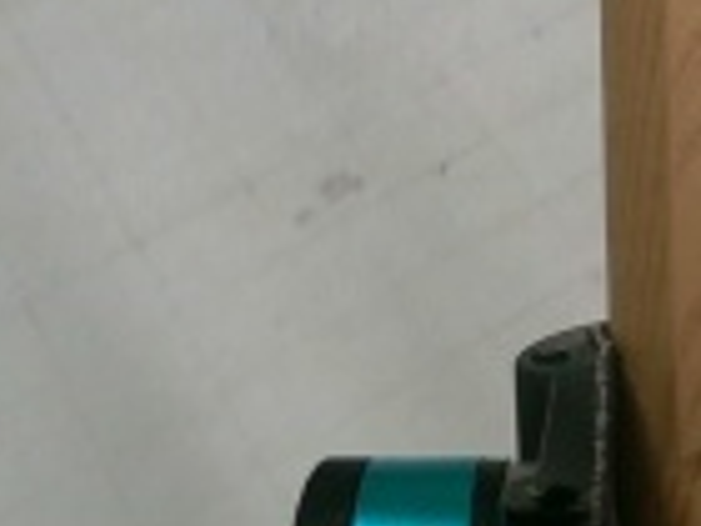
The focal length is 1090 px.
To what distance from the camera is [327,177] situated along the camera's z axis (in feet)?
0.768

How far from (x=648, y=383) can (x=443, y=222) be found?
0.133 metres

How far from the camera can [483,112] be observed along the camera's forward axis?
234 millimetres

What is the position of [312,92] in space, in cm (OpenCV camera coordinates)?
(-0.6, -3.6, 24.7)

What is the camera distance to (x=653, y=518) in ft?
0.295

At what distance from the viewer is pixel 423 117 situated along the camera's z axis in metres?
0.237

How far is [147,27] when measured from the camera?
268 mm

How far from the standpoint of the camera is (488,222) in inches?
8.62

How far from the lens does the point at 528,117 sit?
0.231 metres

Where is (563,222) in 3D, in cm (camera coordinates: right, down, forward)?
(4.2, -0.8, 21.5)

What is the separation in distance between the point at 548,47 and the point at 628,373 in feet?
0.520

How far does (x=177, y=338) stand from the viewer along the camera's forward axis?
222mm

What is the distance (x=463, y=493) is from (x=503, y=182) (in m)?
0.148

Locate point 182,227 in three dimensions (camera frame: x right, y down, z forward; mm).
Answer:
(-32, -6, 236)

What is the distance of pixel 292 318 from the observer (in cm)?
21.8
